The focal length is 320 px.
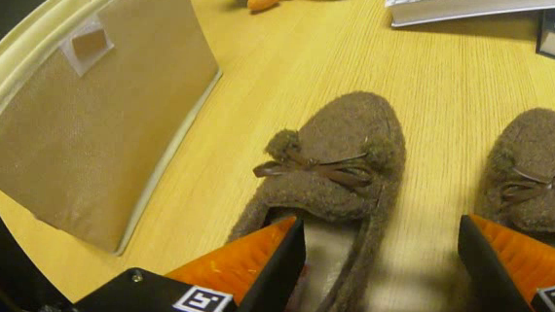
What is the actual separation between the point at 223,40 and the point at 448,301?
0.436m

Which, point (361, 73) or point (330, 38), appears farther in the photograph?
point (330, 38)

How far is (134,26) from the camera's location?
0.235 metres

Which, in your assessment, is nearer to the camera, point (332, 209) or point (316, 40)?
point (332, 209)

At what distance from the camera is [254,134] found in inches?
12.31

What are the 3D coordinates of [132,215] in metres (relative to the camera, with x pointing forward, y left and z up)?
(0.292, 0.148, -0.072)

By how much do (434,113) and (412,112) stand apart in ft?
0.070

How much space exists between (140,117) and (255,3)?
10.84 inches

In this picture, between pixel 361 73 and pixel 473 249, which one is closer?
pixel 473 249

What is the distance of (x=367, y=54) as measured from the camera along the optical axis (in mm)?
329

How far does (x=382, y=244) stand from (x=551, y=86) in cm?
25.2

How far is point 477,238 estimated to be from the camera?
113mm

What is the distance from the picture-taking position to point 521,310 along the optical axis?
63mm

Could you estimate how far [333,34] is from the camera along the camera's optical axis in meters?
0.366

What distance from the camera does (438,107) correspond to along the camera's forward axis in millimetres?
265

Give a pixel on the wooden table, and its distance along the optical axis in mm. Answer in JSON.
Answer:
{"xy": [451, 58], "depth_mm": 289}

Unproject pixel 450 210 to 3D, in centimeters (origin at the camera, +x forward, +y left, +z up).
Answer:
(21.6, -12.7, -5.3)

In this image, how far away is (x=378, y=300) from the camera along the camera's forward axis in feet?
0.651
